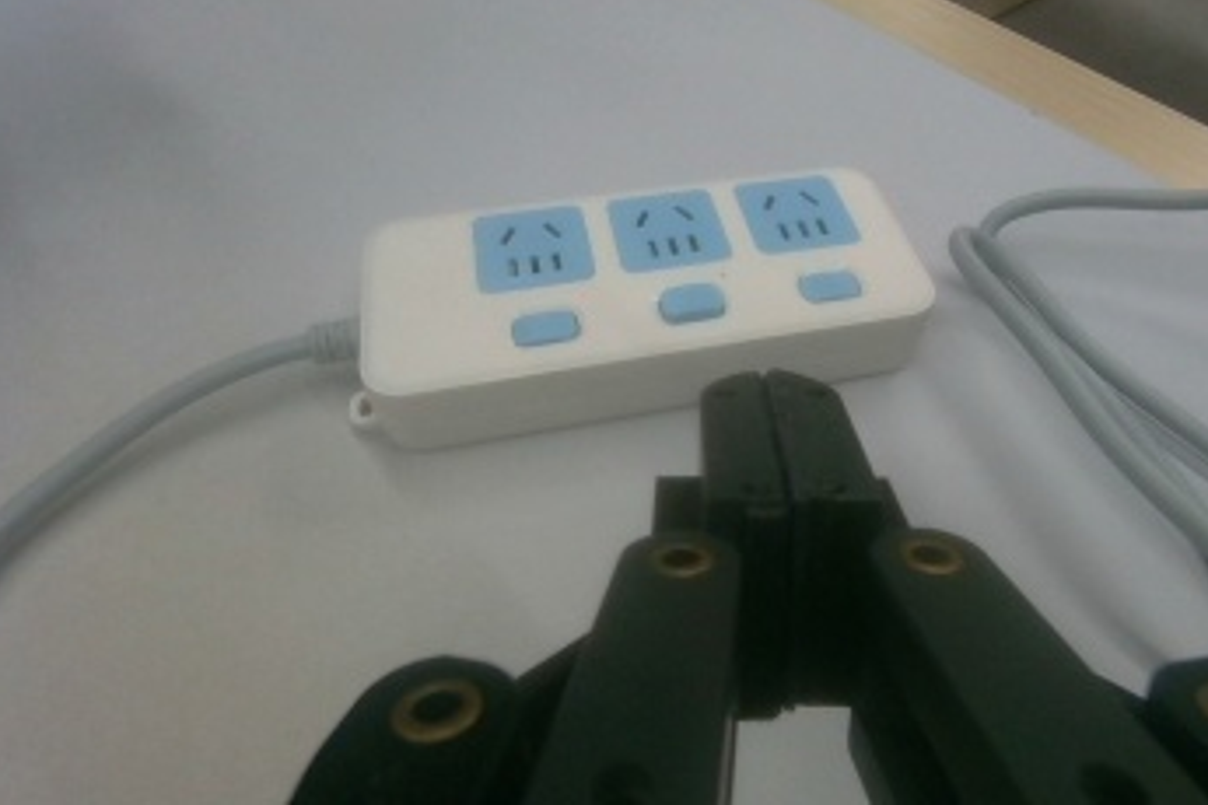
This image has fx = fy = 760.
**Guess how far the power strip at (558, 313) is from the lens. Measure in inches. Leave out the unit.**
8.5

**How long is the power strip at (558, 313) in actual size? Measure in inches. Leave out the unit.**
6.5

